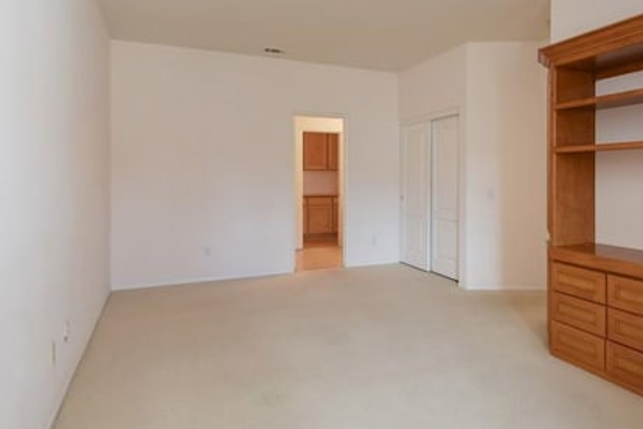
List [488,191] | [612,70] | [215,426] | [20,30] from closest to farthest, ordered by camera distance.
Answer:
1. [20,30]
2. [215,426]
3. [612,70]
4. [488,191]

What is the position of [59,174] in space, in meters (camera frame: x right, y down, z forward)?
(-1.40, -0.22, 2.40)

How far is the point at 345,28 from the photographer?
4147 mm

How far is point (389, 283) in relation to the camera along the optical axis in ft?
16.6

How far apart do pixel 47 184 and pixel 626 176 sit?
11.6 feet

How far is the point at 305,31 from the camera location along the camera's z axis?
4.25 meters

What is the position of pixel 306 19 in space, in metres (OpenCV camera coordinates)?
(-0.13, -1.80, 3.90)

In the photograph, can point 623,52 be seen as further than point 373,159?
No

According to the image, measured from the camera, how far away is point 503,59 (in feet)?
14.9

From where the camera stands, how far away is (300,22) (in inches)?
157

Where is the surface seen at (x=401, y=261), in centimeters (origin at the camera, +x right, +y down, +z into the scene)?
(113, 64, 615)

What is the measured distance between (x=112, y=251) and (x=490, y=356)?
385cm

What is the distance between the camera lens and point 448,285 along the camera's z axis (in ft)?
16.2

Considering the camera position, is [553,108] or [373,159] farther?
[373,159]

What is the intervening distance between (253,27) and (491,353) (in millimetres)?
3475

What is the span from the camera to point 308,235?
8.66 m

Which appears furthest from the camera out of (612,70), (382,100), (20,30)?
(382,100)

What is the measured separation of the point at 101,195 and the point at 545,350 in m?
3.91

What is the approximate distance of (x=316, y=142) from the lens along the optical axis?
8388 millimetres

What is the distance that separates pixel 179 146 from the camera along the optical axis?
16.3ft

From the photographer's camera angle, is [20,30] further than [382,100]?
No

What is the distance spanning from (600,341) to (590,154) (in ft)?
4.29

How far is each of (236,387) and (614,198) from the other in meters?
2.82
